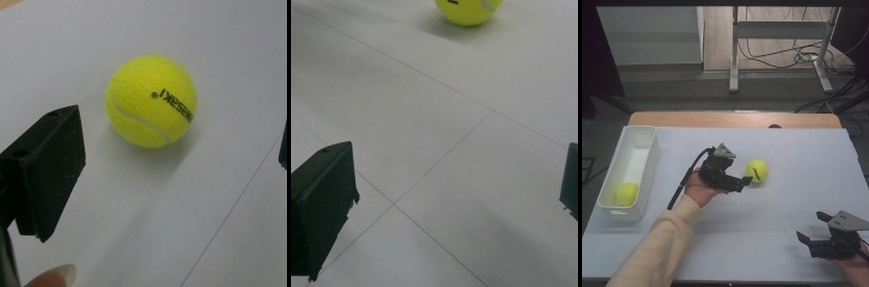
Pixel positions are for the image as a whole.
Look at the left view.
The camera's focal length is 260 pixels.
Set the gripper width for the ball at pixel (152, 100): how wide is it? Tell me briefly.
The real width of the ball at pixel (152, 100) is roughly 6.2 cm.
